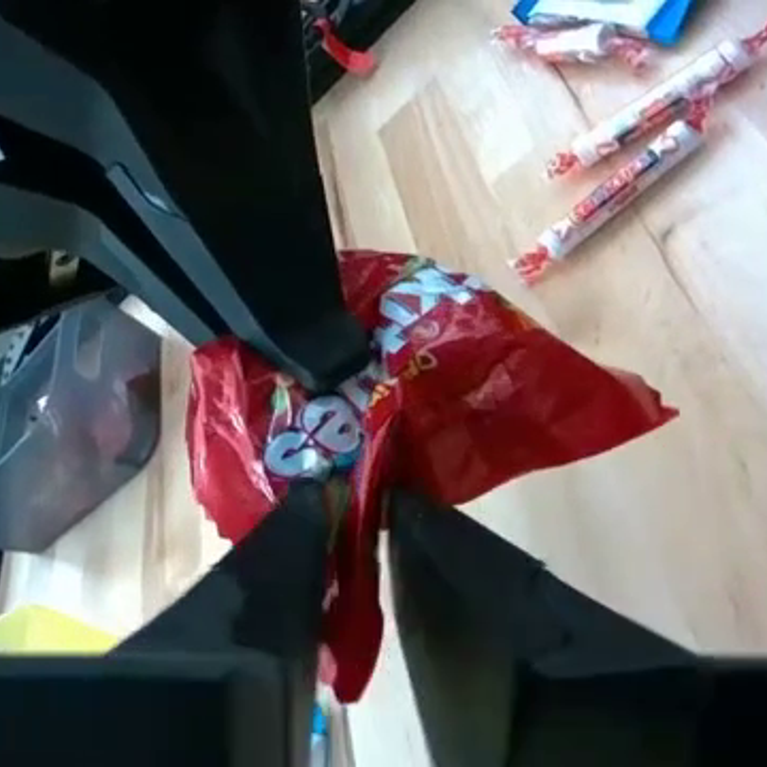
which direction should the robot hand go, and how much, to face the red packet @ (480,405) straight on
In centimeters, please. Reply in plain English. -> 2.0 centimetres to the right and 1.5 centimetres up.
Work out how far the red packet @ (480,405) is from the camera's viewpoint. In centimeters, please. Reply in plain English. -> Looks like 11.0 centimetres.
